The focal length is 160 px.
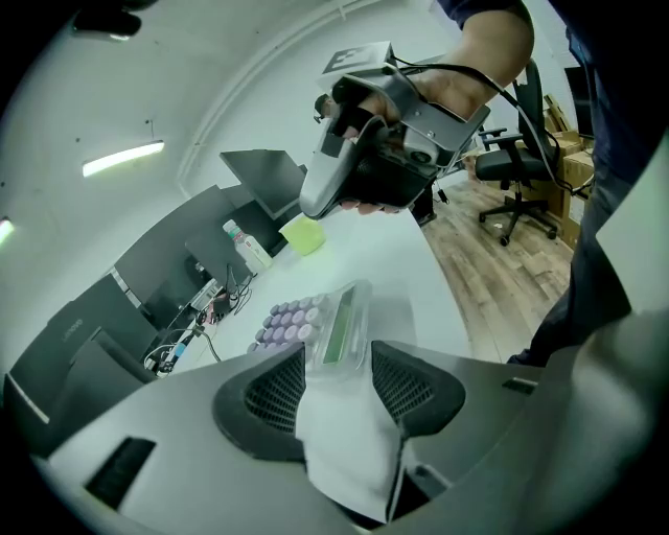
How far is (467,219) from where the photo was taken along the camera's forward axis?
1203 millimetres

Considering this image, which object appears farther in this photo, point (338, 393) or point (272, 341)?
point (272, 341)

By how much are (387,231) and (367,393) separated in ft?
0.752

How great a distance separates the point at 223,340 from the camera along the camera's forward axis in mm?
290

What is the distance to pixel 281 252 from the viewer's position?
59.7cm

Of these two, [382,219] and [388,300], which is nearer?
[388,300]

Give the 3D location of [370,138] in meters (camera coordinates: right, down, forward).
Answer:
(0.029, -0.107, 0.110)

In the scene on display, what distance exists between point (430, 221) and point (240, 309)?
1.820 meters

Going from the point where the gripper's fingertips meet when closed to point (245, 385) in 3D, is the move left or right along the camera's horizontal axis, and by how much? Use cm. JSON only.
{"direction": "left", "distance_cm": 4.7}

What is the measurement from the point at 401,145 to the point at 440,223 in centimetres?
165.0

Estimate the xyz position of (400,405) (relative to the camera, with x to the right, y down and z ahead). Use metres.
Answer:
(0.037, 0.081, 0.069)

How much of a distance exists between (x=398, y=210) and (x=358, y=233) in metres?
0.166

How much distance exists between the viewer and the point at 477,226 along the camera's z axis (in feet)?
3.536

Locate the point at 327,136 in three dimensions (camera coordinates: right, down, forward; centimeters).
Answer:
(-0.7, -10.5, 10.8)

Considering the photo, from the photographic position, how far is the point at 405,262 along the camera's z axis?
0.174 m

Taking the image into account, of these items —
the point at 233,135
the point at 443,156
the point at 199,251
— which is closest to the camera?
the point at 443,156

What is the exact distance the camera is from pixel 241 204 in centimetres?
78.2

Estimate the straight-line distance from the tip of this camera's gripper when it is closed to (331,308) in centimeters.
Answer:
4.1

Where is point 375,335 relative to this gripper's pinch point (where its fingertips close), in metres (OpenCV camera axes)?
(0.026, 0.007, 0.015)

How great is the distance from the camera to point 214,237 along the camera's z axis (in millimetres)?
476

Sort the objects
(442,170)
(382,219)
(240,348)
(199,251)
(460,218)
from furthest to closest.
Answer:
(460,218) → (199,251) → (382,219) → (240,348) → (442,170)

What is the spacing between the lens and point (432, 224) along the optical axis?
4.839 feet

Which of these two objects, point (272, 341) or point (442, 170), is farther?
point (272, 341)

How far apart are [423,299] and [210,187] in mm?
949

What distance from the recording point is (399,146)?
13.1 centimetres

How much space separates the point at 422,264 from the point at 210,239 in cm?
61.7

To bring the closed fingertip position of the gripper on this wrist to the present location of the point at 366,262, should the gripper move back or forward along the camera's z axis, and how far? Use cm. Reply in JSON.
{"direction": "forward", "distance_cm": 10.9}
